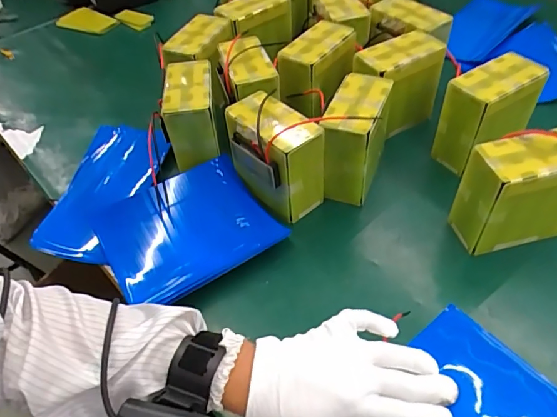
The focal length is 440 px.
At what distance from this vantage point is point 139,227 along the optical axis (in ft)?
2.092

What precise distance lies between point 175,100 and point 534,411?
58.6 centimetres

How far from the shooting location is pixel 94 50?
1.006m

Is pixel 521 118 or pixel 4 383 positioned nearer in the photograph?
pixel 4 383

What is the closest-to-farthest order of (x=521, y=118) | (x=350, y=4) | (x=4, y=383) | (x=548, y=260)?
(x=4, y=383), (x=548, y=260), (x=521, y=118), (x=350, y=4)

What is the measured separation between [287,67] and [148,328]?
0.524 m

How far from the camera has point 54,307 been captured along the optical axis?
36.5 centimetres

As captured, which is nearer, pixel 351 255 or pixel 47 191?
pixel 351 255

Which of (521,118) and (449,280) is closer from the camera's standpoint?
(449,280)

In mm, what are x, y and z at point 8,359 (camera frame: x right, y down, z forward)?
(-201, 112, 328)

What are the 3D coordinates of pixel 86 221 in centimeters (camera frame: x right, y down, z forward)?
(-29.1, 2.0, 67.0)

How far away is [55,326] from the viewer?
1.152 ft

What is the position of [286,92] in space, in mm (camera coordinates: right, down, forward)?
(14, -204, 780)

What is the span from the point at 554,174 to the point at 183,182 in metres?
0.508

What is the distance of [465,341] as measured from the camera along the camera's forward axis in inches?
15.00

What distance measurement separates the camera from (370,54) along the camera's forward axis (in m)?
0.733

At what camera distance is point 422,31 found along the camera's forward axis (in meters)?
0.779

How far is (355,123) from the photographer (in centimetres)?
59.2

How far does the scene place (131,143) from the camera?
32.47 inches

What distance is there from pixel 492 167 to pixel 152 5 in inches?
40.14

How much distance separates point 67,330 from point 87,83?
2.401 ft

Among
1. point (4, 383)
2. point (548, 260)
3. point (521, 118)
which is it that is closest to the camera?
point (4, 383)

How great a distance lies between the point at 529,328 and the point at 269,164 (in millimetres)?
389
